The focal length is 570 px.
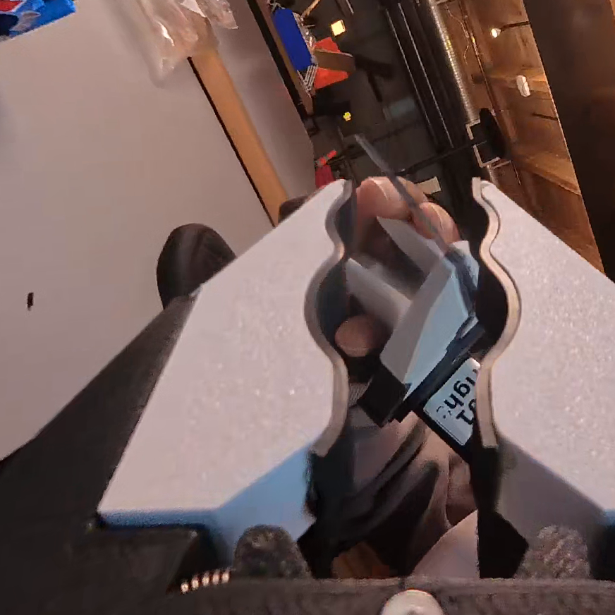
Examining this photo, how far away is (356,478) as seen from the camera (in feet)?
1.376

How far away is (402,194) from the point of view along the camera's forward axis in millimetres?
215

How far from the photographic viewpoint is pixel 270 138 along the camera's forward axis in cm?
83.3

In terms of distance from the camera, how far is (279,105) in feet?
3.960

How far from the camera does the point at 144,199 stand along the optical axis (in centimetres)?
37.3

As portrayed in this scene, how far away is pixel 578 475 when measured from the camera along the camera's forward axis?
2.55 inches

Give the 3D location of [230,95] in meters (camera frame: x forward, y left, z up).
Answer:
(0.667, 0.084, 0.251)

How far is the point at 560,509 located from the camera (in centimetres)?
6.5

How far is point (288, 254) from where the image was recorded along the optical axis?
107mm

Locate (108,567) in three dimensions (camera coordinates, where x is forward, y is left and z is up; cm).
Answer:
(6.7, 1.9, -2.6)

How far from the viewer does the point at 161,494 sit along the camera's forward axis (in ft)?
0.237

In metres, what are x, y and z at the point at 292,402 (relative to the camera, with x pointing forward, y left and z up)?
(0.080, 0.001, -0.012)

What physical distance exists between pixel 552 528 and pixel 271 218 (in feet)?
2.265
